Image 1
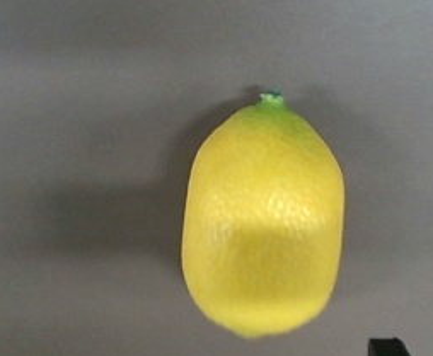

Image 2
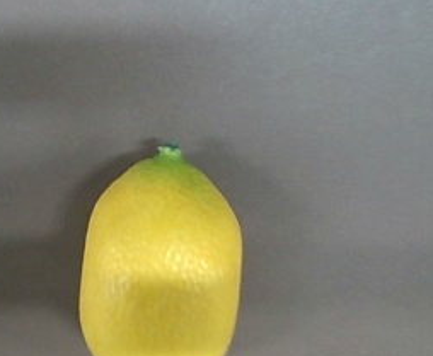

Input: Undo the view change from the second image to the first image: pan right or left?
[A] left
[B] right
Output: B
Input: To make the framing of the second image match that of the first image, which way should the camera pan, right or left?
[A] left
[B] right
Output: A
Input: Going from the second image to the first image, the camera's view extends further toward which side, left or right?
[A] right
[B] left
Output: B
